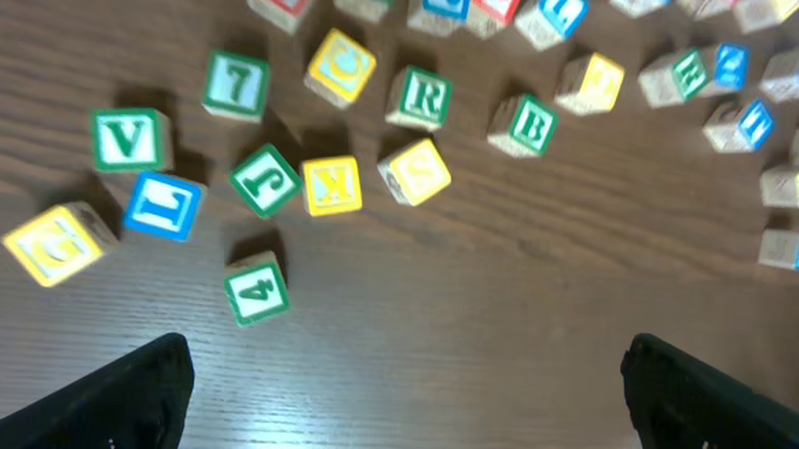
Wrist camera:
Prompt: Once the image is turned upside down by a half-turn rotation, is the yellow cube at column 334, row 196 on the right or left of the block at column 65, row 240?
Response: left

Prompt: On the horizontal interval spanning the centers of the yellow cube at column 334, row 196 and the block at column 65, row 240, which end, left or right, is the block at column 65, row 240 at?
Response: left

